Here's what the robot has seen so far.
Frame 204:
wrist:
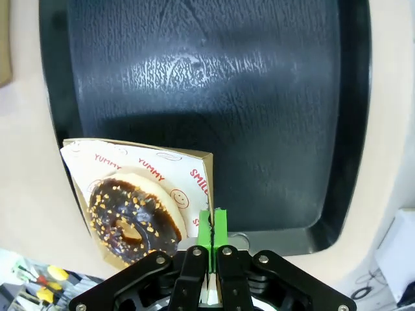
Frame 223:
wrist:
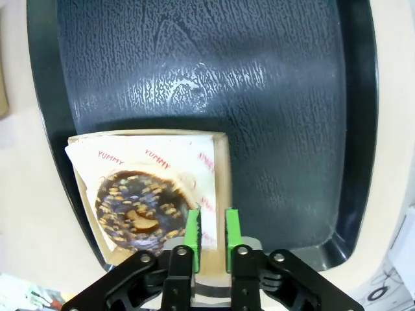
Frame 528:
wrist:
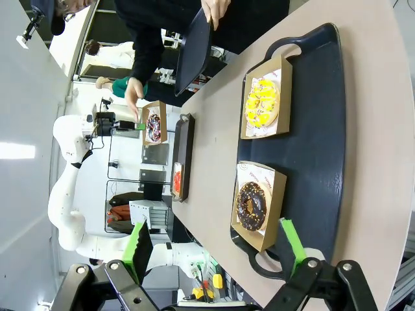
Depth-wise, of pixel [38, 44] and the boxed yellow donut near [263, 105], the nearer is the boxed yellow donut near [263, 105].
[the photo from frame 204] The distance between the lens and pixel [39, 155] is 24.4cm.
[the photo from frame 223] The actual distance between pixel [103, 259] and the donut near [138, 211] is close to 10.2cm.
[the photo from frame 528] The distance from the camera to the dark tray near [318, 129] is 32.4cm.
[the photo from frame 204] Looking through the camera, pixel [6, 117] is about 22.6cm away.
